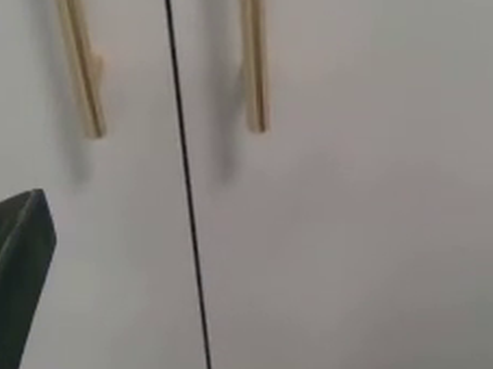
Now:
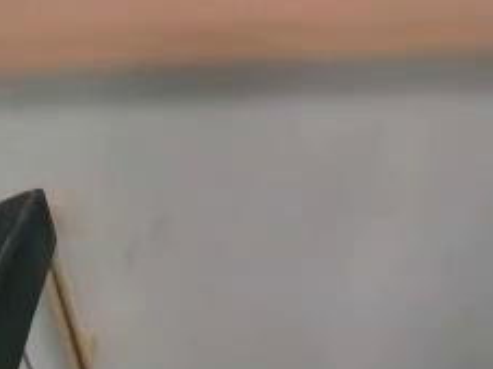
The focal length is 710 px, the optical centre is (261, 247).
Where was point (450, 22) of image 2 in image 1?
out of view
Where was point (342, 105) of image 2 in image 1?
out of view
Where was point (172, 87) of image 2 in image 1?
out of view
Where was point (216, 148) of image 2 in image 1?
out of view
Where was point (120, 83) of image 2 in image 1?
out of view
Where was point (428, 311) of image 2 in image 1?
out of view
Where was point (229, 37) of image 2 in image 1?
out of view
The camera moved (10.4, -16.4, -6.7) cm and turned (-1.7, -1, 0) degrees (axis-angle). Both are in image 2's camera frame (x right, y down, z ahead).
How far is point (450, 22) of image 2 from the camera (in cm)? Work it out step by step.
Same point in image 1: out of view, so can't triangulate
Depth by eye: about 27.6 cm
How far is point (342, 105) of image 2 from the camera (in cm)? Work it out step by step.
Same point in image 1: out of view, so can't triangulate
Depth by eye: about 30.0 cm
